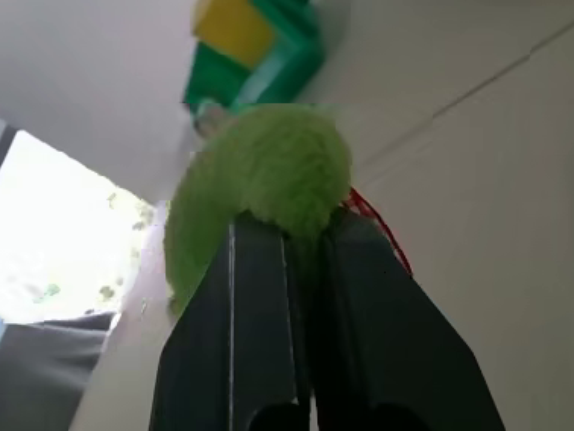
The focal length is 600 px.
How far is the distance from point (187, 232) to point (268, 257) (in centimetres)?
4.6

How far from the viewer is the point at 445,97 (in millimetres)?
288

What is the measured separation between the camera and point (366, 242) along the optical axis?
81 mm

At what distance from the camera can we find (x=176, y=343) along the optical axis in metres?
0.067

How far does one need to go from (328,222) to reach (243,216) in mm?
12

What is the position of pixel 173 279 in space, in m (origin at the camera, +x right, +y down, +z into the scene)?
(-0.023, 0.013, 0.122)

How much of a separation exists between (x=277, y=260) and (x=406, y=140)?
0.241 meters

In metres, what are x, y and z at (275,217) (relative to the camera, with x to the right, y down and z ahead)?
(-0.002, 0.000, 0.084)

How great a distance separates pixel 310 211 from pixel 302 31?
1.398ft

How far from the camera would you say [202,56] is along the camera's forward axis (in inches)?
24.48

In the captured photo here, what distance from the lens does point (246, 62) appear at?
552 mm

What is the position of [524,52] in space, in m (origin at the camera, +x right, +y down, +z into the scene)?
(0.097, -0.067, 0.252)

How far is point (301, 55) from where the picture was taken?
48.2 cm

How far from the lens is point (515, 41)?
0.854 feet

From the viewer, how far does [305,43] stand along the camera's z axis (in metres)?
0.476

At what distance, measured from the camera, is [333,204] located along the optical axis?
8.7 cm
